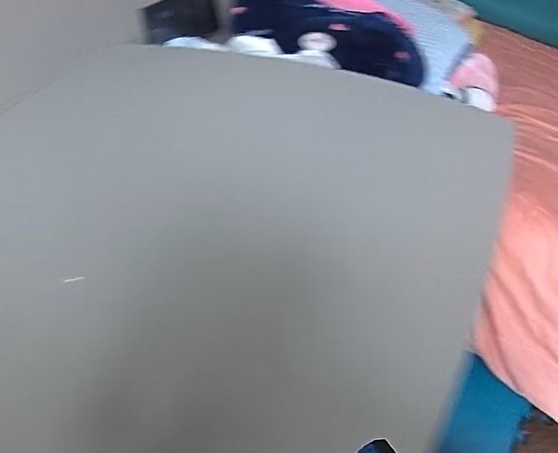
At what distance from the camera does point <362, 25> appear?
Around 639 millimeters.
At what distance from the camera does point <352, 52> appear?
Around 623 millimeters.
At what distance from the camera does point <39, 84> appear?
Around 488 millimeters.
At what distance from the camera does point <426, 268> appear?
Around 265 millimeters.
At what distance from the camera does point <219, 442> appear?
Around 183 millimeters.
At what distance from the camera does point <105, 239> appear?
Around 281 millimeters.
